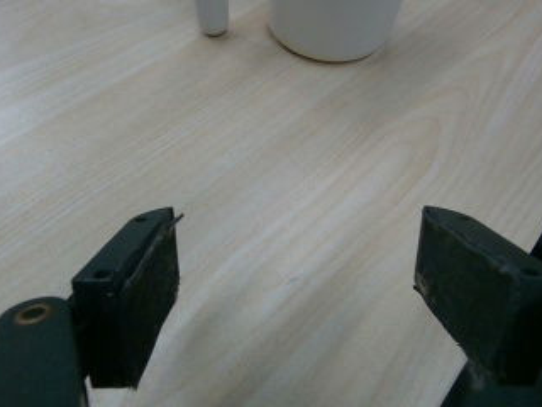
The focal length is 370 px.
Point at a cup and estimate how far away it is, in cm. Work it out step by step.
Location: (334, 26)
Endpoints: (271, 31), (390, 31)
Span in the image = 390 - 271 = 119 px
Real span: about 6.3 cm
Depth = focal length * real span / span in the image = 370 * 6.3 / 119 = 19.6 cm
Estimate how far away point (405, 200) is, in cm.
15.4
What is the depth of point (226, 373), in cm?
11.5
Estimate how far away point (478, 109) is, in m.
0.186
